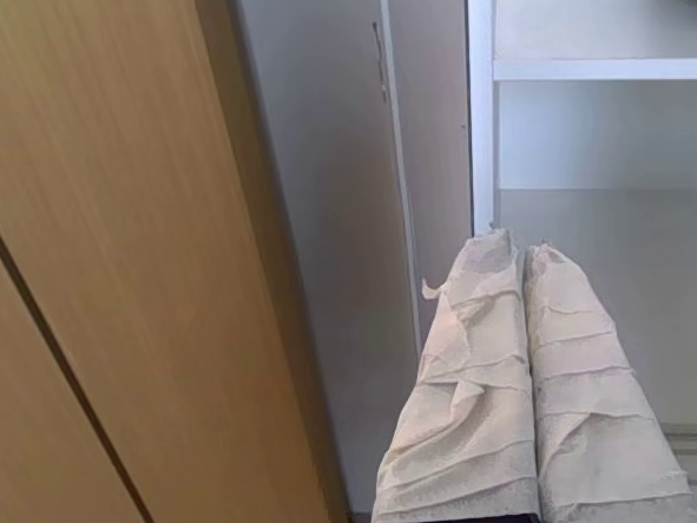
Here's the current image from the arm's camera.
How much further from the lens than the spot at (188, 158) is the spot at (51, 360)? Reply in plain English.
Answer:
Just about 128 millimeters.
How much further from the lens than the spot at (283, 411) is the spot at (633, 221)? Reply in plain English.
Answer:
Just about 607 millimeters.
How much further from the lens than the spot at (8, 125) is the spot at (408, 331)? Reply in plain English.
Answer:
Just about 221 millimeters.
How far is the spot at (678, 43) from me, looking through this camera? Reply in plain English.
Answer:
Somewhere near 622 millimeters.
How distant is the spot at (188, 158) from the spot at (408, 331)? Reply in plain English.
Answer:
Close to 288 millimeters.
